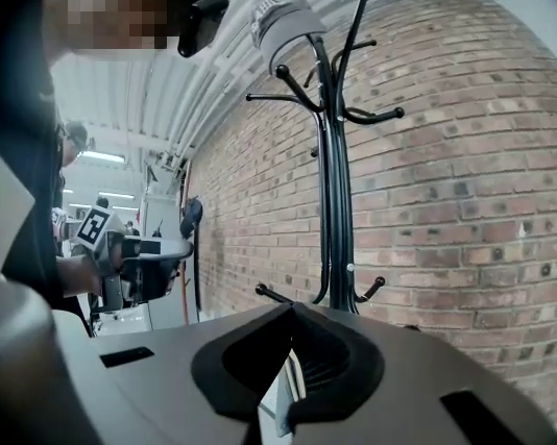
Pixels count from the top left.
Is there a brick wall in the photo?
Yes, there is a brick wall in the photo.
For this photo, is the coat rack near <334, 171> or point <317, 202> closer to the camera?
coat rack near <334, 171>
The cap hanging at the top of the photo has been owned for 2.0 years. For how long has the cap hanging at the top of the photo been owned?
The cap has been owned for 2.0 years.
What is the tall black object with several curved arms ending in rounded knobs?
A coat rack
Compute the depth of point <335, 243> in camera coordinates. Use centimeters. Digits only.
21.7
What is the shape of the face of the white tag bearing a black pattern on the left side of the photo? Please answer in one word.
Square
